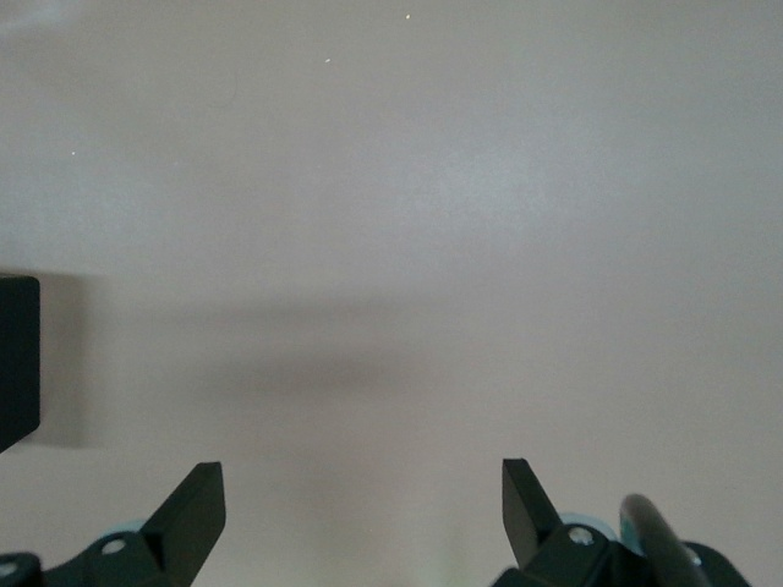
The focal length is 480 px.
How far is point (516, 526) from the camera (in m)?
0.138
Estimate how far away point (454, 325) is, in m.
0.633
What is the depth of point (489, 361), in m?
0.637
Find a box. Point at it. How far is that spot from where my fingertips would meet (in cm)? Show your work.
Where the fingertips would meet: pixel (363, 467), depth ≈ 16.4 cm
Box: pixel (15, 355), depth ≈ 60.2 cm
Ahead = object depth - fingertip depth = 60.2 - 16.4 = 43.8 cm
Right of the fingertips ≈ -47.6 cm
Down from the fingertips ≈ 1.7 cm
Straight-line distance = √(ahead² + right² + down²) = √(43.8² + (-47.6)² + 1.7²) = 64.7 cm
